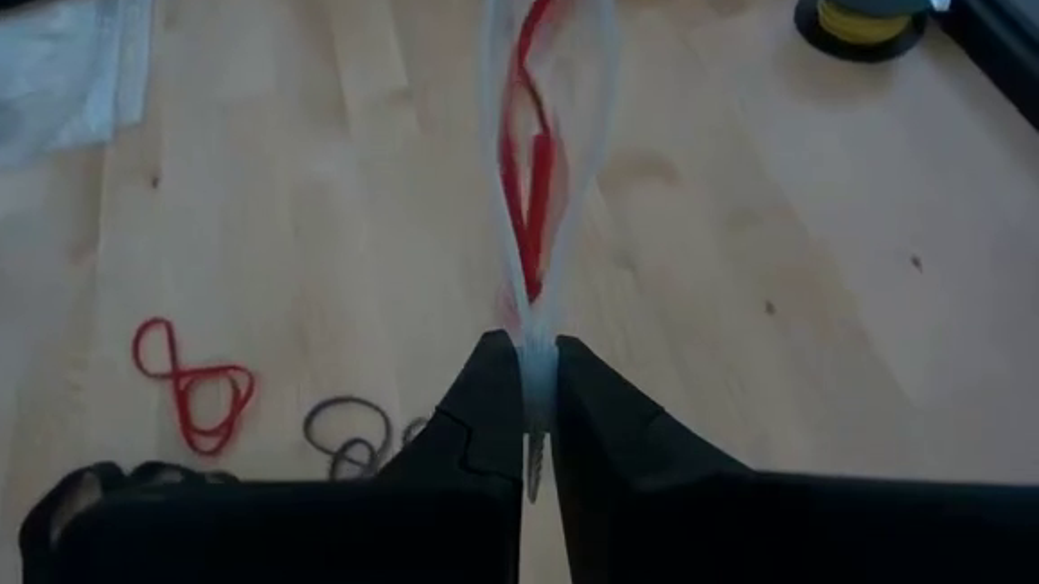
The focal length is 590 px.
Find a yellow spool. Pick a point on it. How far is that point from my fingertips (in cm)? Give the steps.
Where the fingertips would meet: pixel (525, 362), depth ~ 10.9 cm
Yellow spool: pixel (861, 29), depth ~ 31.5 cm
Ahead = object depth - fingertip depth = 31.5 - 10.9 = 20.6 cm
Right of the fingertips ~ 20.4 cm
Down from the fingertips ~ -14.6 cm
Total distance = sqrt(ahead**2 + right**2 + down**2) = sqrt(20.6**2 + 20.4**2 + (-14.6)**2) = 32.5 cm
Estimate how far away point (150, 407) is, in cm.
30.6
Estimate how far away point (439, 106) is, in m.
0.363
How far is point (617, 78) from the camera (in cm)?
35.0
